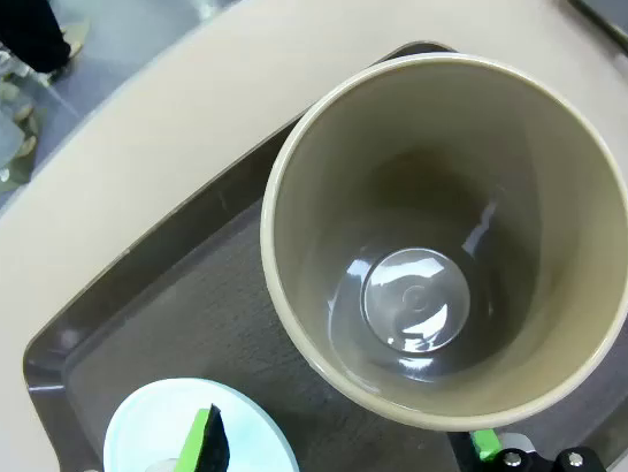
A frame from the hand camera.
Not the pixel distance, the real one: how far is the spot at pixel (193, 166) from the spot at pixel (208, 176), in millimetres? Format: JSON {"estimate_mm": 15}
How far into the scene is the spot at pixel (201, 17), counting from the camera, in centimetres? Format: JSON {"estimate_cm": 137.3}
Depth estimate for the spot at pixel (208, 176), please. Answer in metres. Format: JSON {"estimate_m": 0.280}
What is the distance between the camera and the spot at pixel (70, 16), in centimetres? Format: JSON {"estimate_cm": 147.8}
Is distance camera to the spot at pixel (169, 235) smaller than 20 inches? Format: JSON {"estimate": true}
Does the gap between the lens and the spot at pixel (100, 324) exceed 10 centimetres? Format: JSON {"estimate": true}
